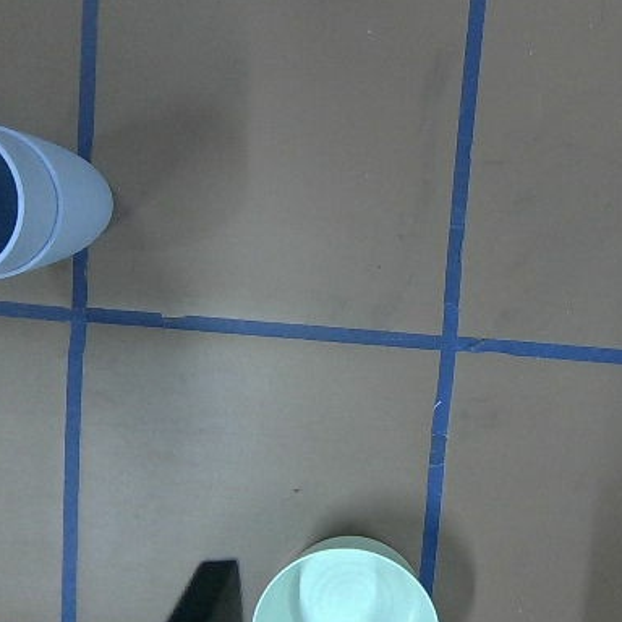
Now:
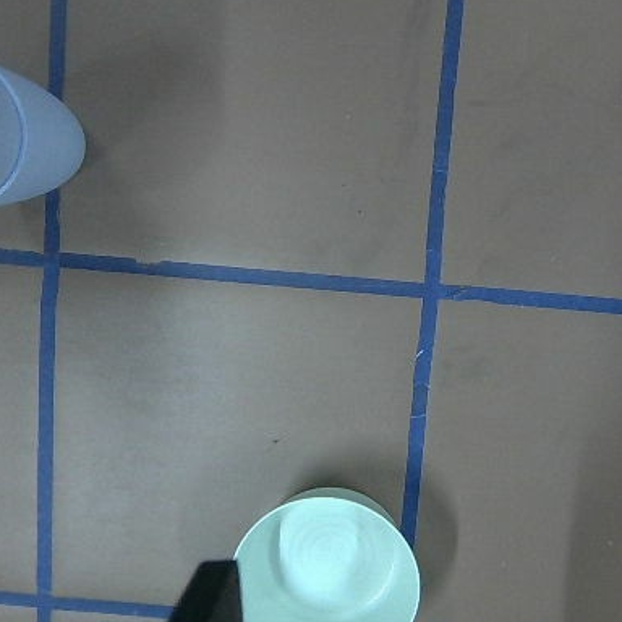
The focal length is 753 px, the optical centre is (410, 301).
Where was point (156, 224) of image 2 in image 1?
[181, 279]
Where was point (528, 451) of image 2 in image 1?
[545, 500]
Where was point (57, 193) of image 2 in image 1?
[85, 251]
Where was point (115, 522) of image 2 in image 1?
[139, 570]
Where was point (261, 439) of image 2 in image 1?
[282, 489]
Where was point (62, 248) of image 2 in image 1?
[89, 303]
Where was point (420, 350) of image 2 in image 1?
[438, 401]
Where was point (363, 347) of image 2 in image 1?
[382, 398]
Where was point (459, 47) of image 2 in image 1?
[475, 108]
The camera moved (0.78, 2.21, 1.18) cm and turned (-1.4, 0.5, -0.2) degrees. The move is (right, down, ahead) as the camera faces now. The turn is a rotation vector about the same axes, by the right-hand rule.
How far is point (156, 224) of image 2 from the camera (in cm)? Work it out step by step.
In image 1: (181, 279)
Lens distortion: small
Corrected for the turn = (181, 279) rotated by (1.4, -0.5, 0.2) degrees = (174, 260)
Disparity in y = 260 - 224 = 36 px
Pixels from centre = 260 - 301 = -41 px
Depth = (focal length * move down - pixels from centre * move ahead) / disparity = (753 * 2.21 - (-41) * 1.18) / 36 = (1664.13 - (-48.38)) / 36 = 1712.51 / 36 = 47.6 cm
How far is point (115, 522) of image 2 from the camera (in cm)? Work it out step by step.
In image 1: (139, 570)
Lens distortion: small
Corrected for the turn = (139, 570) rotated by (1.4, -0.5, 0.2) degrees = (133, 549)
Disparity in y = 549 - 522 = 27 px
Pixels from centre = 549 - 301 = 248 px
Depth = (focal length * move down - pixels from centre * move ahead) / disparity = (753 * 2.21 - 248 * 1.18) / 27 = (1664.13 - 292.64) / 27 = 1371.49 / 27 = 50.8 cm
